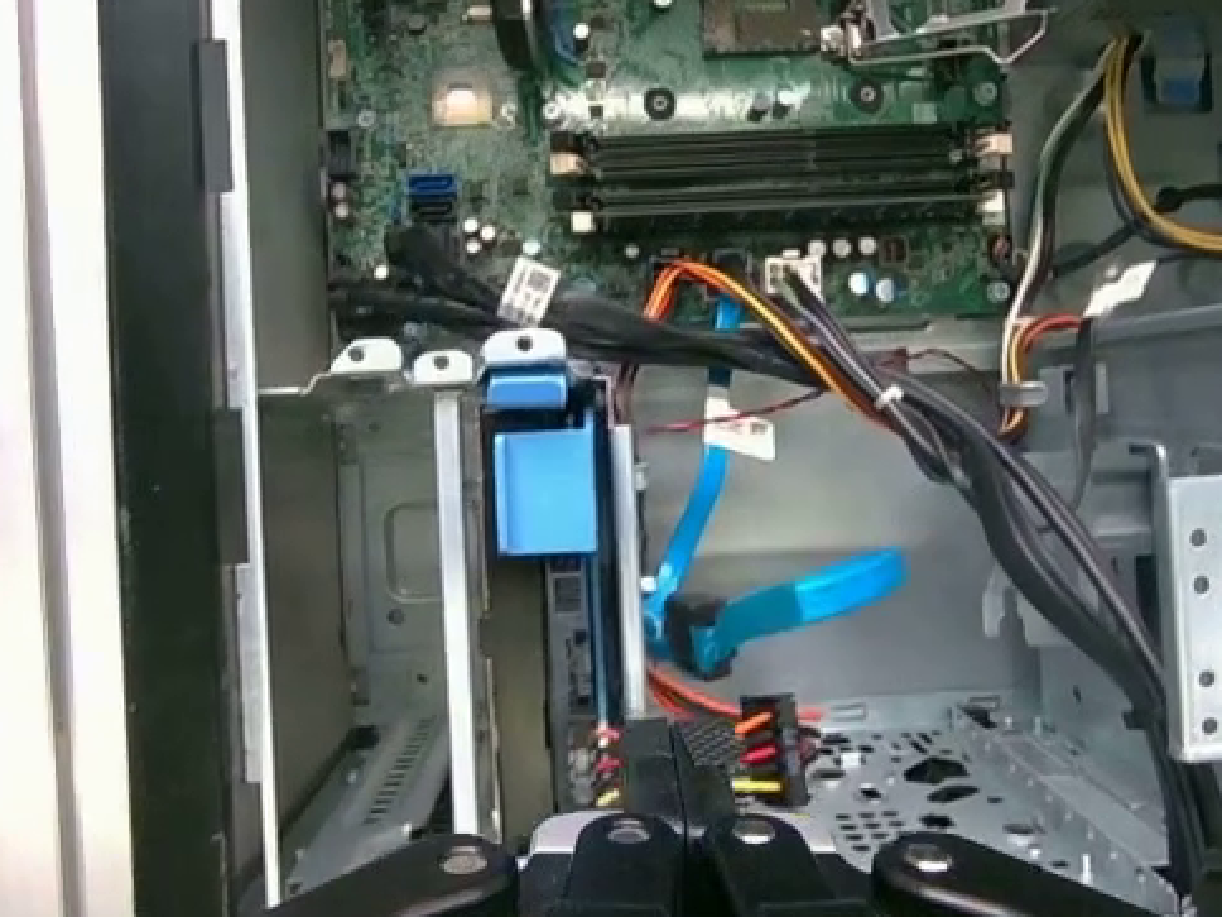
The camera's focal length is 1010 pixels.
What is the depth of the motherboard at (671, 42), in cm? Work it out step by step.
Physical size ≈ 24.1 cm
Endpoints: (324, 42), (1011, 42)
Size in pixels = 1011 − 324 = 687 px
Distance = focal length × physical size ÷ size in pixels = 1010 × 24.1 ÷ 687 = 35.4 cm
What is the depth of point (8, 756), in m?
0.368
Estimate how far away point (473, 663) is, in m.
0.217
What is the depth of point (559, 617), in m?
0.219
